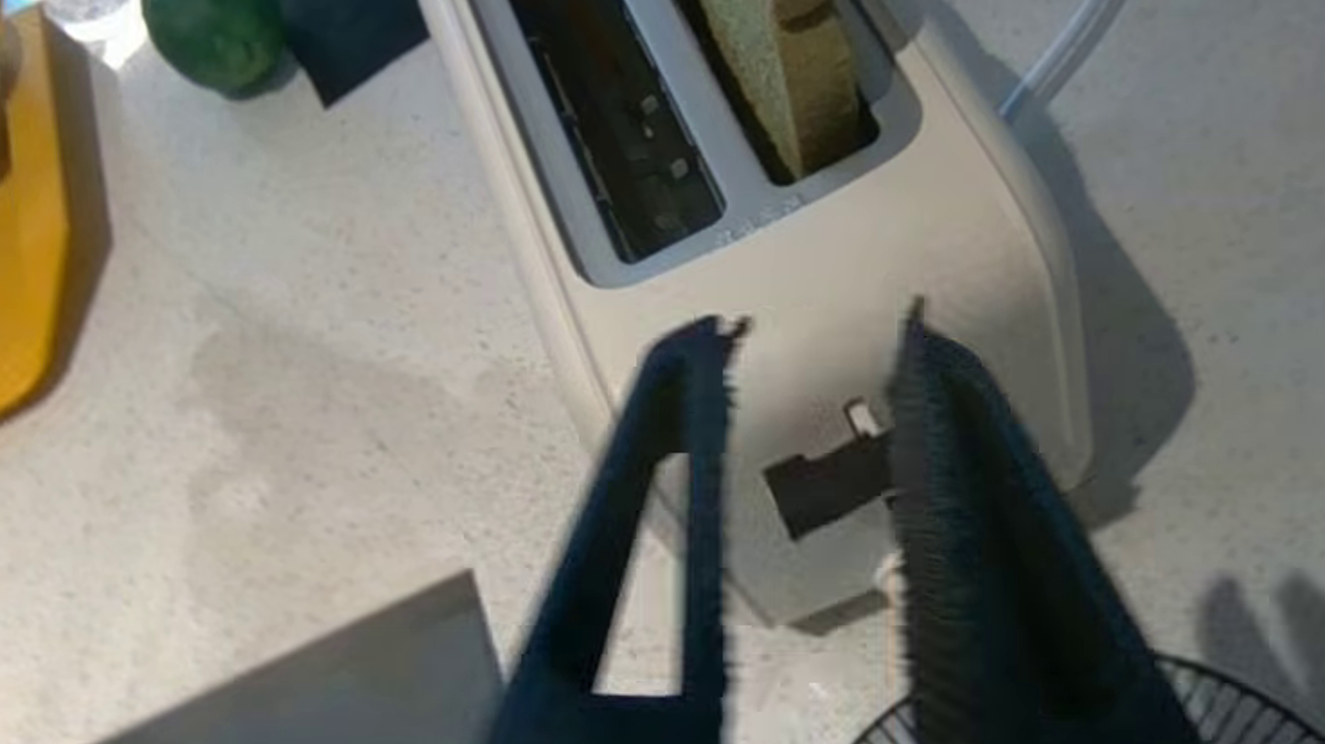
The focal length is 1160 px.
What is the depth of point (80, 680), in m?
0.49
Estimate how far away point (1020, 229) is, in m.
0.27
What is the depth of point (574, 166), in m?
0.31
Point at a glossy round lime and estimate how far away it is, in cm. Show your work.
Position in the image: (211, 2)
Edges: (149, 32), (275, 3)
Apparent size = sqrt((275 - 149)**2 + (32 - 3)**2) = 129 px
True size ~ 6.3 cm
Depth = focal length * true size / apparent size = 1160 * 6.3 / 129 = 56.7 cm
